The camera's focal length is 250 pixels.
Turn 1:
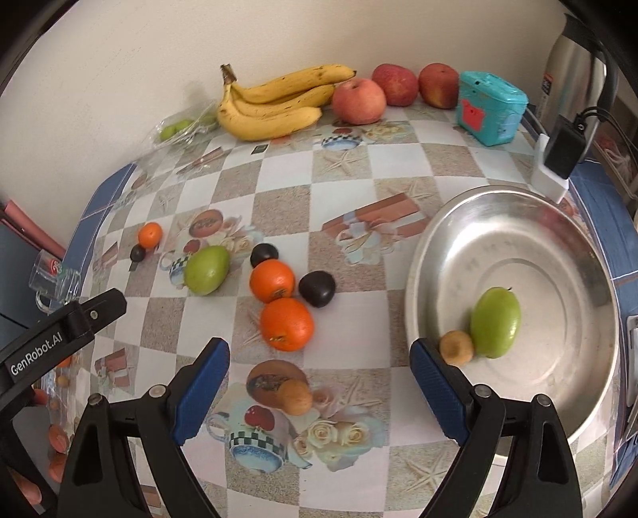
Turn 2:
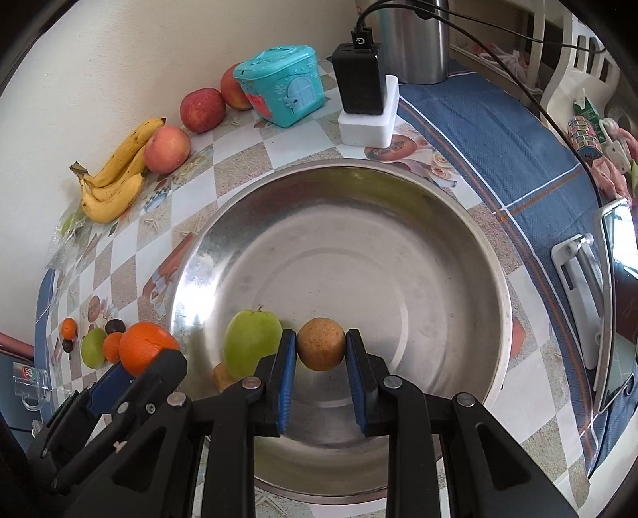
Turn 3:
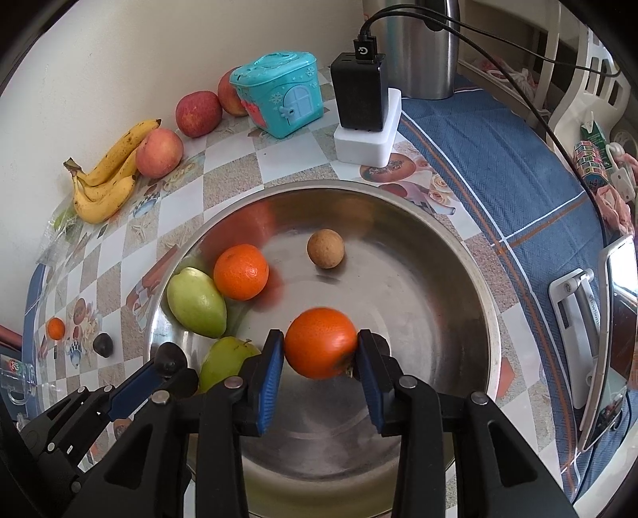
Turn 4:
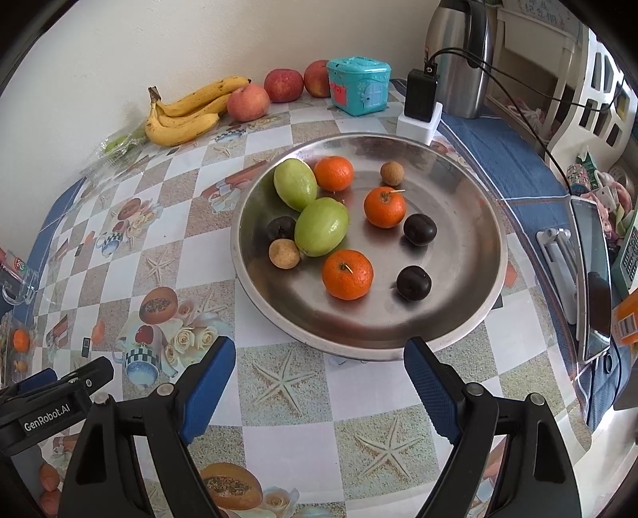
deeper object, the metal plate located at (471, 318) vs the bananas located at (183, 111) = the bananas
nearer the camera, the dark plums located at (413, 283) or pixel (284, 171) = the dark plums located at (413, 283)
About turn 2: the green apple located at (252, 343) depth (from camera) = 13.7cm
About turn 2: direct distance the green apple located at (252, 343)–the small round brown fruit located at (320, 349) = 4.7cm
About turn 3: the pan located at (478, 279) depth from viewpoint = 11.8cm
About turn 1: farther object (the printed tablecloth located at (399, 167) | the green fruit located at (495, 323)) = the printed tablecloth
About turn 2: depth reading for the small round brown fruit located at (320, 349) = 11.3cm
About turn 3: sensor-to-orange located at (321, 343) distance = 10.0cm
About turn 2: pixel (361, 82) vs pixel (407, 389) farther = pixel (361, 82)
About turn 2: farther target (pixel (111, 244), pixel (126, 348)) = pixel (111, 244)
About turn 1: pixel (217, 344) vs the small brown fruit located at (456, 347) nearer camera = pixel (217, 344)
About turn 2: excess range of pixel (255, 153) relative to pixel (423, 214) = 9.1cm
